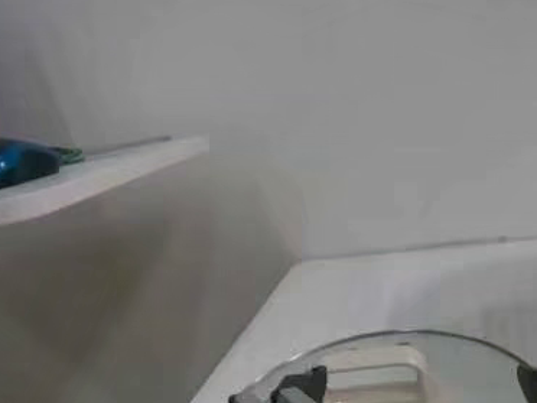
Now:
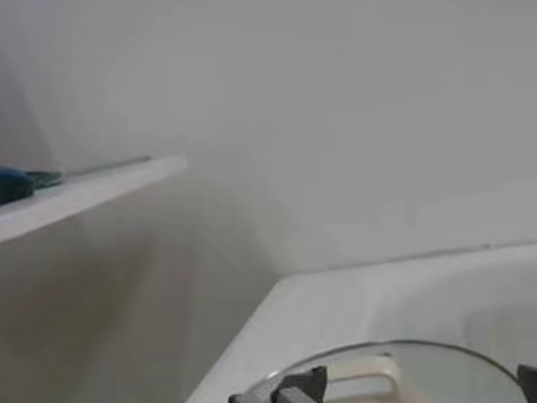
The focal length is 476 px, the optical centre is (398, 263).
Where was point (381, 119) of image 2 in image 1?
[403, 107]
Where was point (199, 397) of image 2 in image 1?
[218, 379]
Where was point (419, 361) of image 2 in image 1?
[438, 352]
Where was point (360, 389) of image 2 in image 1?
[383, 378]
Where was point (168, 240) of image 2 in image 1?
[185, 221]
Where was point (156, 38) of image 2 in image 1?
[180, 17]
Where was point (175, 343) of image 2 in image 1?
[188, 323]
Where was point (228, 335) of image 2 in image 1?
[242, 318]
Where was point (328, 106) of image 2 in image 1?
[350, 92]
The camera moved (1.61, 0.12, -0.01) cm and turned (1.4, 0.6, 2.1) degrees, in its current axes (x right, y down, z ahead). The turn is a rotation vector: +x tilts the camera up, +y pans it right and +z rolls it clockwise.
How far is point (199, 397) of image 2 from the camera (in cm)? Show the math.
Match in image 1: (218, 379)
Lens distortion: small
Corrected for the turn = (218, 379) rotated by (-1.4, -0.6, -2.1) degrees = (216, 399)
Shift in x = 216 − 199 = 17 px
Pixels from centre = 216 − 398 = -182 px
Depth = (focal length × move right − pixels from centre × move ahead) ÷ shift = (476 × 1.61 − (-182) × (-0.01)) ÷ 17 = (766.36 − 1.82) ÷ 17 = 764.54 ÷ 17 = 45.0 cm
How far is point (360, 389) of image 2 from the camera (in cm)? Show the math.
Match in image 1: (383, 378)
Lens distortion: small
Corrected for the turn = (383, 378) rotated by (-1.4, -0.6, -2.1) degrees = (382, 391)
Shift in x = 382 − 360 = 22 px
Pixels from centre = 382 − 398 = -16 px
Depth = (focal length × move right − pixels from centre × move ahead) ÷ shift = (476 × 1.61 − (-16) × (-0.01)) ÷ 22 = (766.36 − 0.16) ÷ 22 = 766.2 ÷ 22 = 34.8 cm
